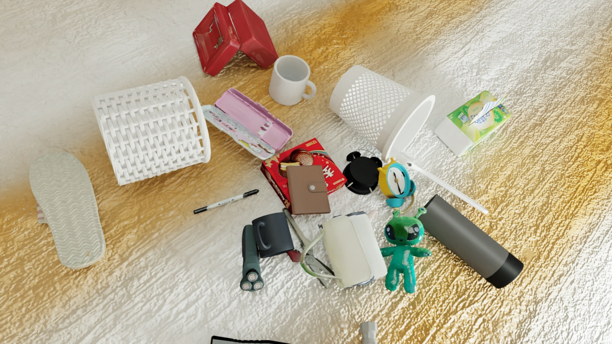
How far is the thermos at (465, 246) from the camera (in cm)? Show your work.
Edge pixels: (424, 205), (515, 278)
Physical size parallel to the image plane ≈ 26.7 cm
Size in pixels = √((515 − 424)² + (278 − 205)²) = 117 px
Focal length ≈ 440 px
Distance from the camera = focal length × physical size ÷ size in pixels = 440 × 26.7 ÷ 117 = 100.4 cm
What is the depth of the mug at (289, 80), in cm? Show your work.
Edge pixels: (292, 55), (292, 105)
Physical size parallel to the image plane ≈ 12.9 cm
Size in pixels = 105 − 55 = 50 px
Distance from the camera = focal length × physical size ÷ size in pixels = 440 × 12.9 ÷ 50 = 113.5 cm
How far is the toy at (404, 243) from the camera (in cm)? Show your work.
Edge pixels: (399, 210), (409, 293)
Physical size parallel to the image plane ≈ 18.3 cm
Size in pixels = √((409 − 399)² + (293 − 210)²) = 84 px
Distance from the camera = focal length × physical size ÷ size in pixels = 440 × 18.3 ÷ 84 = 95.9 cm
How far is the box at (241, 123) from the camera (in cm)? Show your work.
Edge pixels: (217, 100), (281, 147)
Physical size parallel to the image plane ≈ 19.0 cm
Size in pixels = √((281 − 217)² + (147 − 100)²) = 79 px
Distance from the camera = focal length × physical size ÷ size in pixels = 440 × 19.0 ÷ 79 = 105.8 cm
